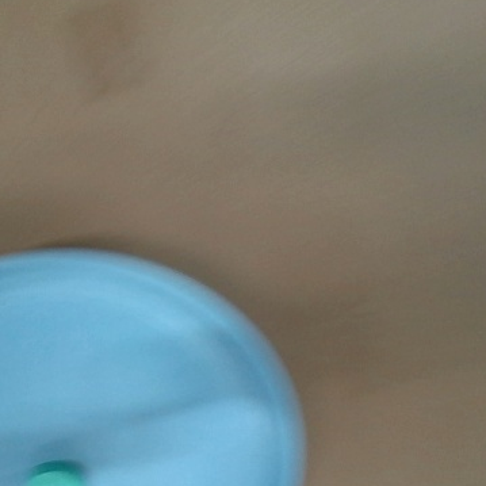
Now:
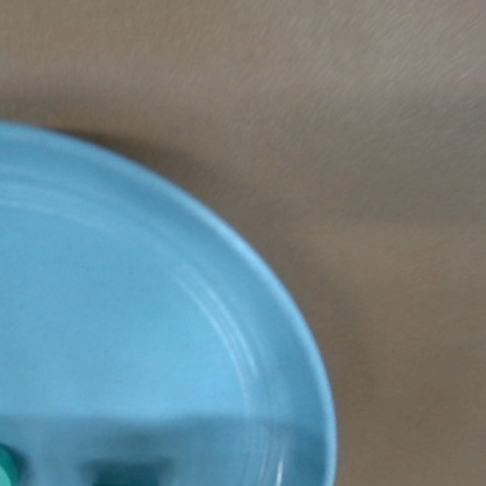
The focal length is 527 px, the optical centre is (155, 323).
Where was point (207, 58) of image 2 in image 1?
[140, 178]
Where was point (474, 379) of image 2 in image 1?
[379, 334]
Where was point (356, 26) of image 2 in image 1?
[227, 137]
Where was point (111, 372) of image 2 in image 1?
[129, 391]
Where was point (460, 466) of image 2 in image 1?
[392, 397]
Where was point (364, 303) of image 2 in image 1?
[286, 302]
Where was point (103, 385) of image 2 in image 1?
[126, 401]
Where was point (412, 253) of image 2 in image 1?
[307, 262]
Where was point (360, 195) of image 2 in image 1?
[261, 234]
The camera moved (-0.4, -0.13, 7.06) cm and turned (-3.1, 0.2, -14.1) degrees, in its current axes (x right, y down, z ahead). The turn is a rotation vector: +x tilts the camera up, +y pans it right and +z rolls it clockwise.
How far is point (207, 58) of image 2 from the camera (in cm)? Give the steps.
In image 1: (140, 178)
Lens distortion: small
Corrected for the turn = (140, 178) rotated by (3.1, -0.2, 14.1) degrees = (178, 148)
Parallax in y = 148 − 58 = 90 px
Pixels from centre = 148 − 323 = -175 px
Depth = (focal length × move down − pixels from centre × move ahead) ÷ parallax = (527 × (-0.13) − (-175) × 7.06) ÷ 90 = (-68.51 − (-1235.5)) ÷ 90 = 1166.99 ÷ 90 = 13.0 cm
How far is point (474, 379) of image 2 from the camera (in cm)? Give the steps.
In image 1: (379, 334)
Lens distortion: small
Corrected for the turn = (379, 334) rotated by (3.1, -0.2, 14.1) degrees = (370, 360)
Parallax in x = 370 − 474 = -104 px
Pixels from centre = 370 − 155 = 215 px
Depth = (focal length × move right − pixels from centre × move ahead) ÷ parallax = (527 × (-0.4) − 215 × 7.06) ÷ (-104) = (-210.8 − 1517.9) ÷ (-104) = -1728.7 ÷ (-104) = 16.6 cm
